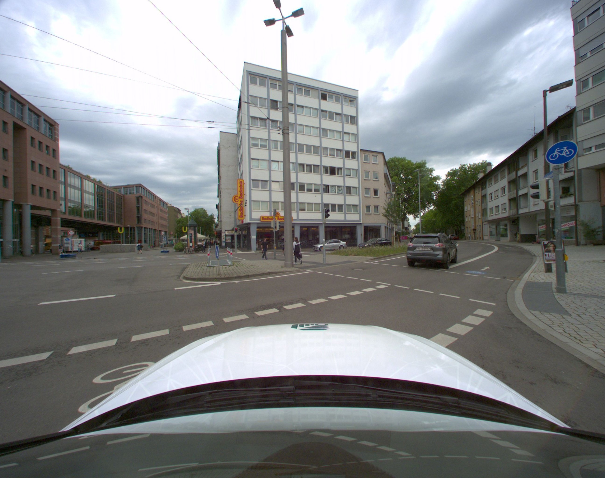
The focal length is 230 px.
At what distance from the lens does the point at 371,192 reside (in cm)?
3743

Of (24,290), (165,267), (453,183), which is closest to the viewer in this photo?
(24,290)

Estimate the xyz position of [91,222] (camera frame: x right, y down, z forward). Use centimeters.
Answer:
(-5198, -361, 5476)

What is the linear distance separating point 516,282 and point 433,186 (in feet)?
232

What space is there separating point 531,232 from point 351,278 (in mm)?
38362

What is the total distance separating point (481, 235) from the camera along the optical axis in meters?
50.1

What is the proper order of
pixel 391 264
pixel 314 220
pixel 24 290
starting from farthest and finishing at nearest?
1. pixel 314 220
2. pixel 391 264
3. pixel 24 290

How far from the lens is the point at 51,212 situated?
3430 centimetres

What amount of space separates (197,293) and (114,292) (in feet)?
9.52

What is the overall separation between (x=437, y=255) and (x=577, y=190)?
23.8 metres

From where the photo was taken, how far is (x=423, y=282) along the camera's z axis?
774 cm

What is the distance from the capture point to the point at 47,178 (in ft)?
108

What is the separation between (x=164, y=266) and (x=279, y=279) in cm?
1056

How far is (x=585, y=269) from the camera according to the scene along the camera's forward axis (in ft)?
29.5

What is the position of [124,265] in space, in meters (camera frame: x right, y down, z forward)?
(-12.79, 1.94, 15.94)

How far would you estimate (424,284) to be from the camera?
7.46 metres

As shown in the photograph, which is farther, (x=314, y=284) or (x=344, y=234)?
(x=344, y=234)

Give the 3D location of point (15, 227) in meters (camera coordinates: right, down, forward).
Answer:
(-37.14, -1.23, 28.86)

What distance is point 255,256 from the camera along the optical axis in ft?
72.0

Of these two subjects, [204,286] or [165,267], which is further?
[165,267]

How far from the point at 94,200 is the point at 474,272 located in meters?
76.5

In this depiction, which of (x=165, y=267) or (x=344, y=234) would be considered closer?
(x=165, y=267)

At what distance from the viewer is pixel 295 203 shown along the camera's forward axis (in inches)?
1269
